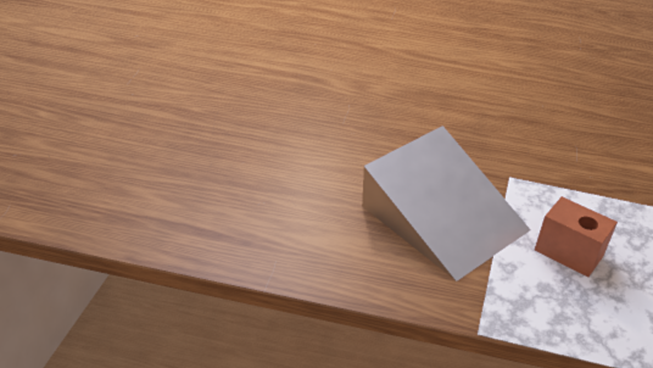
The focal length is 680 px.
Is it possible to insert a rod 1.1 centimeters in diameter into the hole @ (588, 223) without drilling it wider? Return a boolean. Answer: True
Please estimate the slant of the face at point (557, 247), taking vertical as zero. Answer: Around 0°.
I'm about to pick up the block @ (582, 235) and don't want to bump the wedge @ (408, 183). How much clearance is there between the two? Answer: Around 2.0 centimeters.
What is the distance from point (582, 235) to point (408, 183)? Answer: Around 22.3 centimeters.
